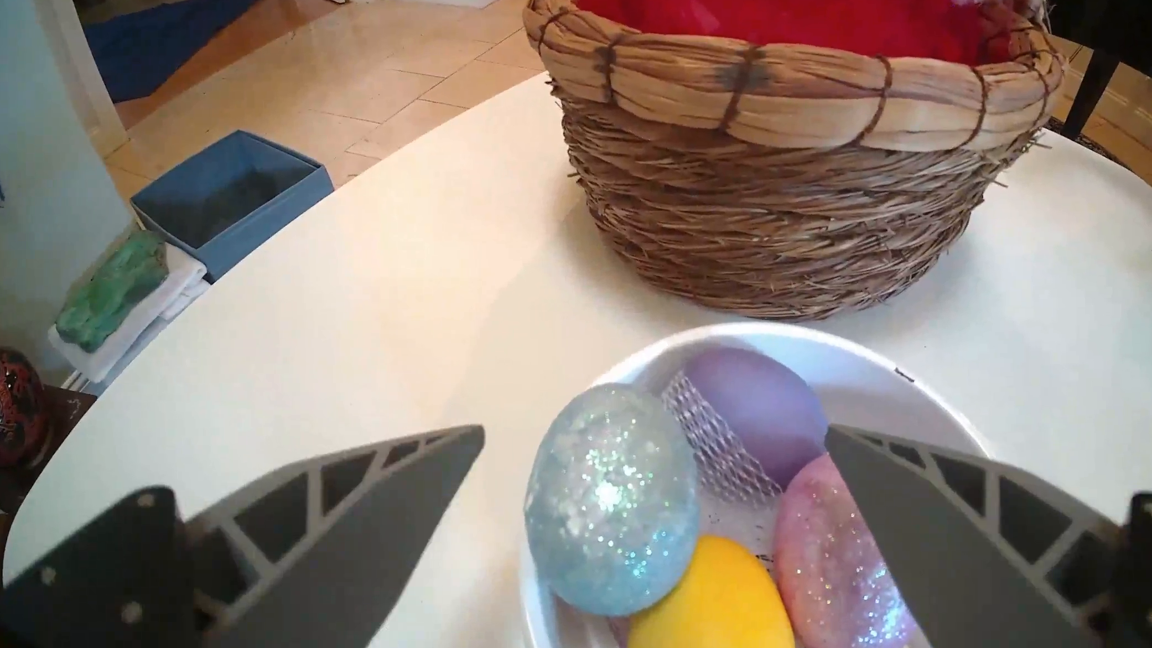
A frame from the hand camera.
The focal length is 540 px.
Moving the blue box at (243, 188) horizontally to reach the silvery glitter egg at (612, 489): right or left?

Right

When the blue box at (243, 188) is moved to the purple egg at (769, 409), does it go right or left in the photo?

Right

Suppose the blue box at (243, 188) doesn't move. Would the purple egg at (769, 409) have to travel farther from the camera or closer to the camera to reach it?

Farther

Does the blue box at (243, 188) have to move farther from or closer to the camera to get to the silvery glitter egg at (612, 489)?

Closer

